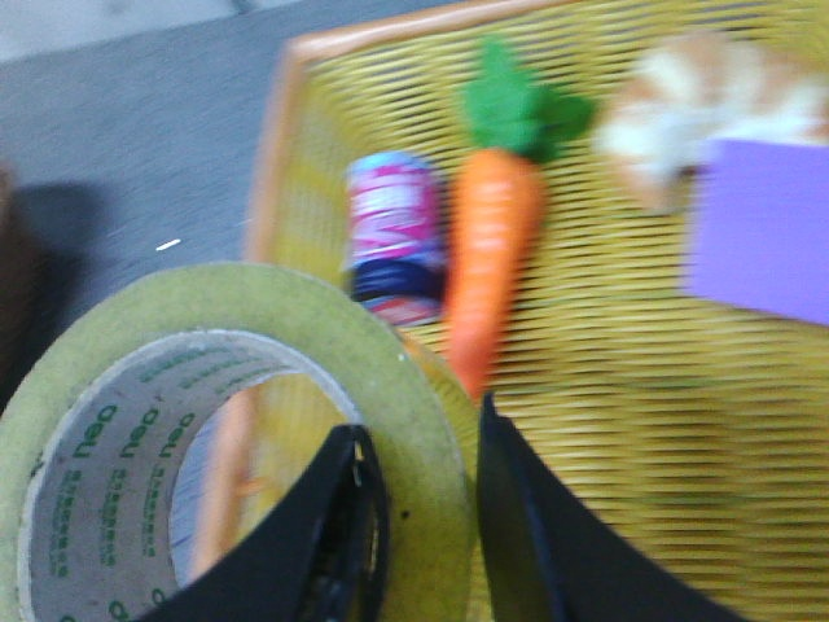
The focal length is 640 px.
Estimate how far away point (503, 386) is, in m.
0.303
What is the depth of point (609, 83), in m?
0.323
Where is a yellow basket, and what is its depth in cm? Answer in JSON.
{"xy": [675, 407], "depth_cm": 27.7}
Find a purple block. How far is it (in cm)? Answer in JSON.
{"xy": [758, 255], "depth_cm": 23.3}
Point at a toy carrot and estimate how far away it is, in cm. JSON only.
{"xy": [522, 119], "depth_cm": 30.8}
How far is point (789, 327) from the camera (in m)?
0.277
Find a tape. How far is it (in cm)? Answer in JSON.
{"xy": [99, 426], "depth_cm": 12.3}
